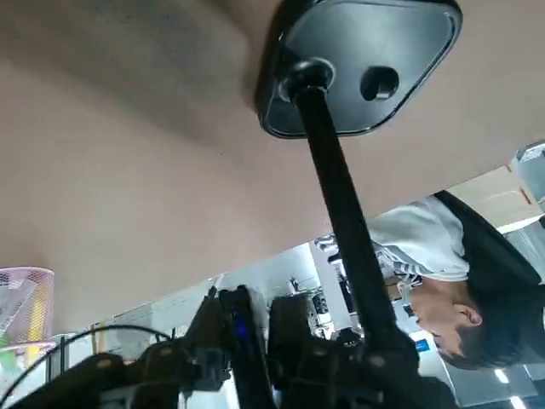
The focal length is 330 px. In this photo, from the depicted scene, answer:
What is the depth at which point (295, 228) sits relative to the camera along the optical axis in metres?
0.542

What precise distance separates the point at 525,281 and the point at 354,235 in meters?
0.758

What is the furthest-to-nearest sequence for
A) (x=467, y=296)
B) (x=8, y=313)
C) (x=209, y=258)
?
(x=467, y=296), (x=209, y=258), (x=8, y=313)

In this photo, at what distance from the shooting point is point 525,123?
400 mm

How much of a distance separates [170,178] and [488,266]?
78.9cm

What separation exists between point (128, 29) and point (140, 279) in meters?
0.497

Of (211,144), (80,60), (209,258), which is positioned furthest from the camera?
(209,258)

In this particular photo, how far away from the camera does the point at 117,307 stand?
0.732m

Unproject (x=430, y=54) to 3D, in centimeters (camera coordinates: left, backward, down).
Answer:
(-10.4, -21.9, -10.3)

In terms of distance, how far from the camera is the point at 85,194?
0.984ft

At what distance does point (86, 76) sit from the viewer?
190 millimetres

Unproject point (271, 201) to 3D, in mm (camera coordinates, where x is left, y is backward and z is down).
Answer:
(5, -419, -8)

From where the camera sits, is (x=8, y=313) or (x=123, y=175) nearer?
(x=123, y=175)

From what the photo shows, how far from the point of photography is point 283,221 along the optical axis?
1.642ft

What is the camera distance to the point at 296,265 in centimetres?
322.3

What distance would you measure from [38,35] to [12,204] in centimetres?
18.3

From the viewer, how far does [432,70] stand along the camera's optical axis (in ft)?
0.763

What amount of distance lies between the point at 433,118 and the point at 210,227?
298mm

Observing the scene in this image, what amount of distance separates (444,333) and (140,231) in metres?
0.771

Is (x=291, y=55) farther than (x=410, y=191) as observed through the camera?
No

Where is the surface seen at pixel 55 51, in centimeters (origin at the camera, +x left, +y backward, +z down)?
(11.6, -17.2, -8.3)

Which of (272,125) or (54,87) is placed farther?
(272,125)

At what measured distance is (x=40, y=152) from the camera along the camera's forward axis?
0.772ft
